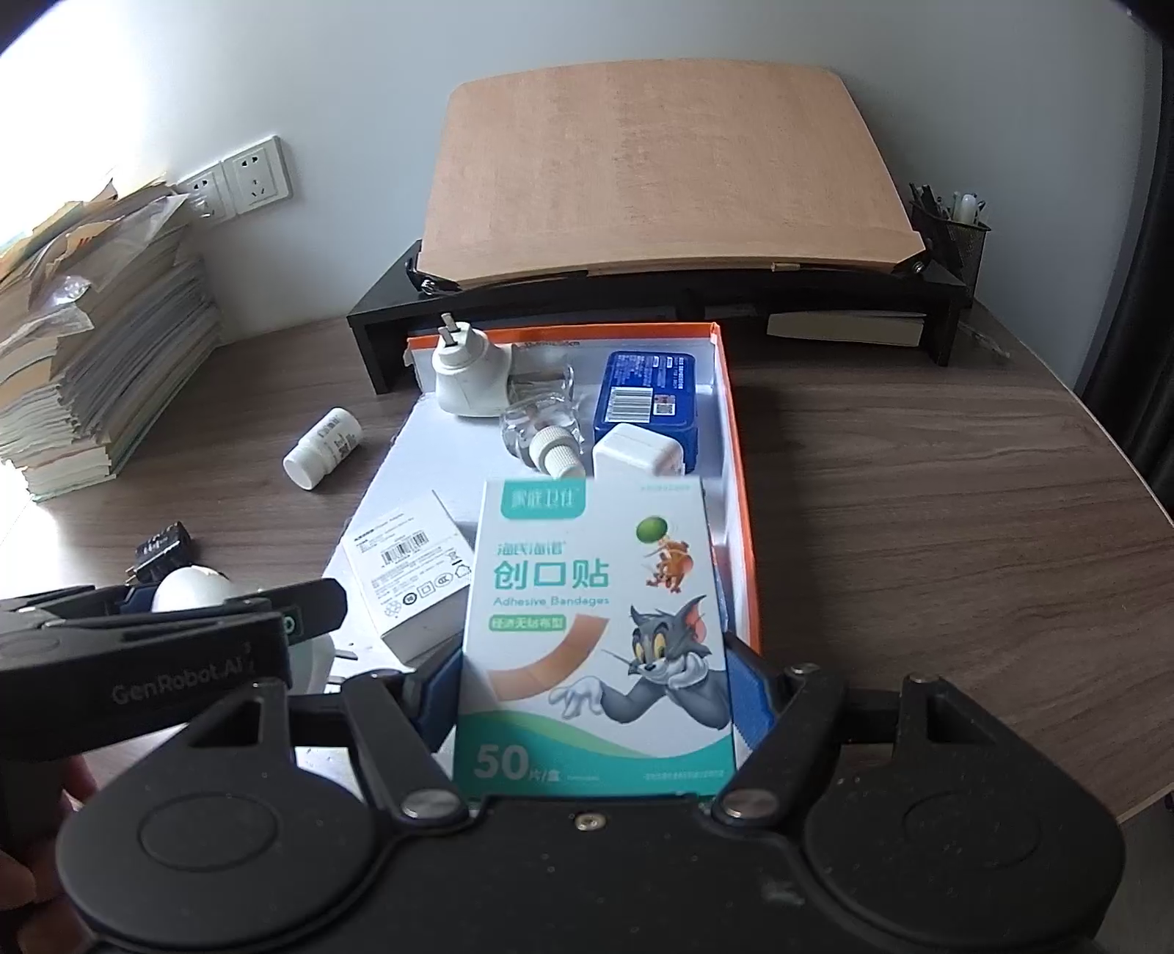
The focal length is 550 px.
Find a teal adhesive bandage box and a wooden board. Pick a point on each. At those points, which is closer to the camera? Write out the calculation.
Teal adhesive bandage box: pixel (593, 680), depth ≈ 11.9 cm
Wooden board: pixel (637, 164), depth ≈ 36.4 cm
Comparison: 11.9 < 36.4
Closer: teal adhesive bandage box
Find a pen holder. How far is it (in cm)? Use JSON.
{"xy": [955, 246], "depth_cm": 41.8}
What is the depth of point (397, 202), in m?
0.50
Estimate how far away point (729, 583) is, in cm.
23.6
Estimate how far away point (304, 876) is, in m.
0.04
